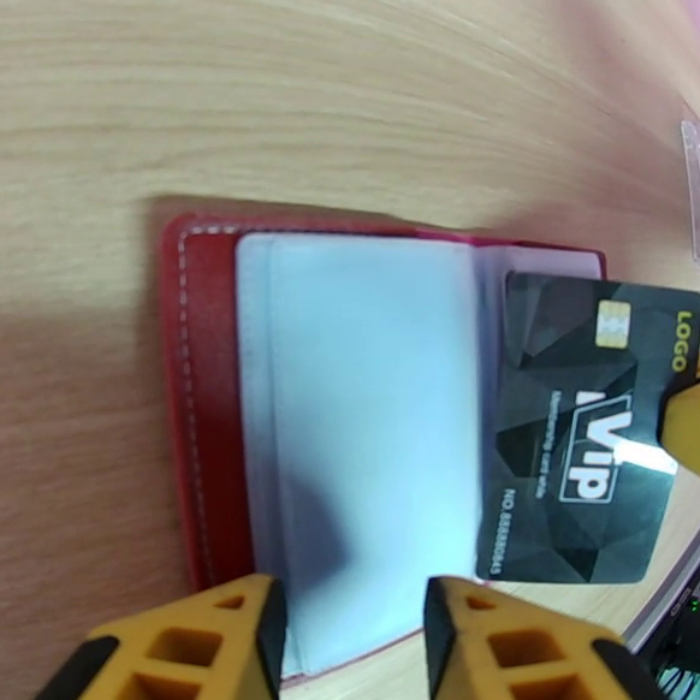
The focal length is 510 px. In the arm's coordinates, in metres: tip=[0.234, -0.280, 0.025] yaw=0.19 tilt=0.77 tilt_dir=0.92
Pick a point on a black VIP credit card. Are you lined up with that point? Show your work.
Black VIP credit card: at (576, 475)
Spot straight below the gripper: (329, 577)
Error right in the picture ~ 0.063 m
Error up in the picture ~ 0.015 m
Picture right, in the arm's axes = (cos(yaw), sin(yaw)) = (cos(0.19), sin(0.19)) = (0.982, 0.189)
Picture up, in the arm's axes = (-sin(yaw), cos(yaw)) = (-0.189, 0.982)
Move = error right * picture right + error up * picture up = 0.063 * (0.982, 0.189) + 0.015 * (-0.189, 0.982) = (0.059, 0.027) m
New position = tip + move = (0.234, -0.280) + (0.059, 0.027) = (0.293, -0.253) m
Distance to move = sqrt(0.059**2 + 0.027**2) = 0.065 m
Lined up (within 0.02 m)? 0.065 >= 0.02, so no
